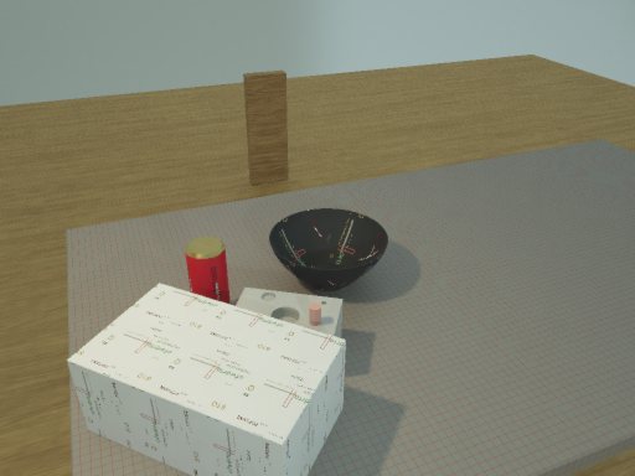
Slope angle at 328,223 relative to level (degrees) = 60
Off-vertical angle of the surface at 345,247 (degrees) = 40
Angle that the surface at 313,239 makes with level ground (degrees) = 52
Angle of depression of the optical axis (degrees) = 31
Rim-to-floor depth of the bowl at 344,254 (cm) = 8
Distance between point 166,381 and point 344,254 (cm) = 44
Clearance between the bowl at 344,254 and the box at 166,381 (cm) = 15
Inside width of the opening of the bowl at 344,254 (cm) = 18
